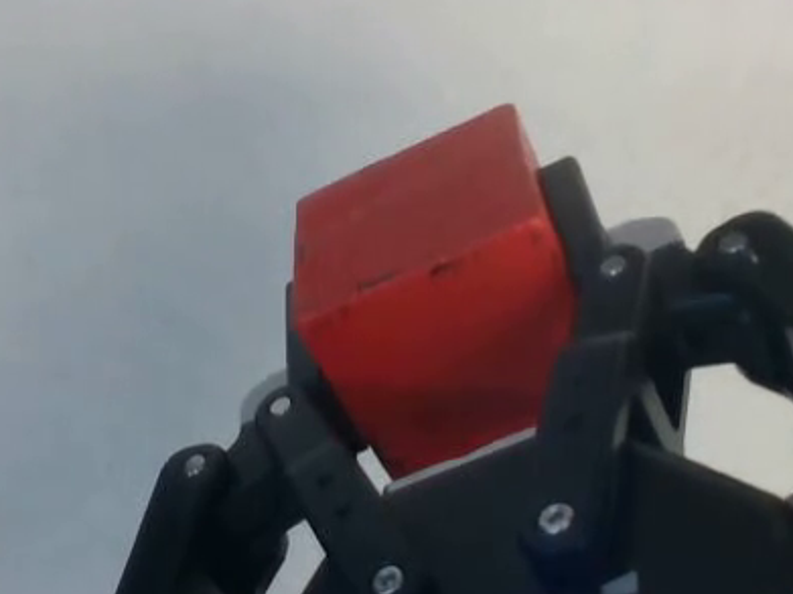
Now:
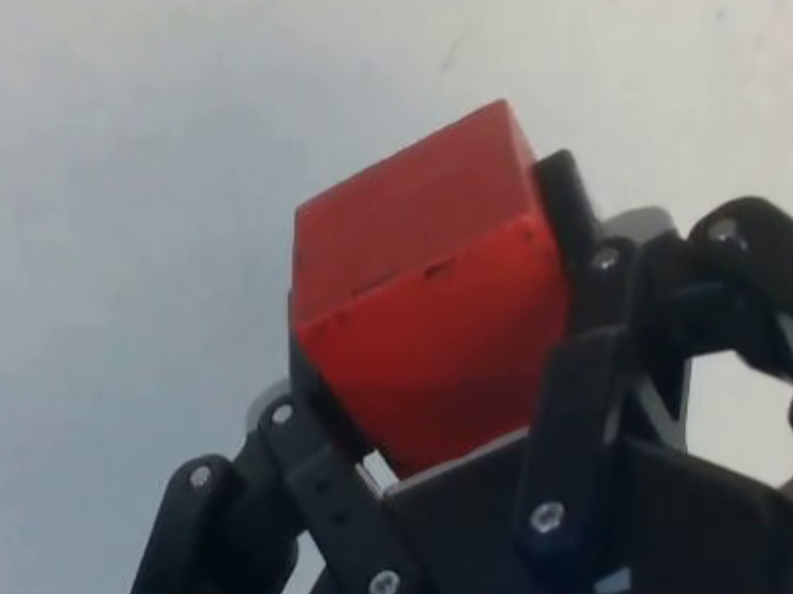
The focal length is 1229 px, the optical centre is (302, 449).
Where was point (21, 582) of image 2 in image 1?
[30, 525]
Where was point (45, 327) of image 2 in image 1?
[119, 237]
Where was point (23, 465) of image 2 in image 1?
[60, 393]
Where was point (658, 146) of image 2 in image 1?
out of view
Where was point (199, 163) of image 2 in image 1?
[339, 64]
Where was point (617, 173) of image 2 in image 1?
out of view
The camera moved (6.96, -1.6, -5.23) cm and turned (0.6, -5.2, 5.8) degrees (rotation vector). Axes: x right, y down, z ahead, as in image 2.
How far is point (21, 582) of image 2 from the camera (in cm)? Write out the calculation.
Match in image 1: (30, 525)
Lens distortion: small
With the camera's turn undone = (30, 525) rotated by (-0.6, 5.2, -5.8) degrees = (154, 558)
Shift in x = 154 - 21 = 133 px
Pixels from centre = 154 - 302 = -148 px
Depth = (focal length × move right - pixels from centre × move ahead) / shift = (1229 × 6.96 - (-148) × (-5.23)) / 133 = (8553.84 - 774.04) / 133 = 7779.8 / 133 = 58.5 cm
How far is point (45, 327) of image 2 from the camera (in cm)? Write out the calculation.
Match in image 1: (119, 237)
Lens distortion: small
With the camera's turn undone = (119, 237) rotated by (-0.6, 5.2, -5.8) degrees = (212, 266)
Shift in x = 212 - 45 = 167 px
Pixels from centre = 212 - 302 = -90 px
Depth = (focal length × move right - pixels from centre × move ahead) / shift = (1229 × 6.96 - (-90) × (-5.23)) / 167 = (8553.84 - 470.7) / 167 = 8083.14 / 167 = 48.4 cm
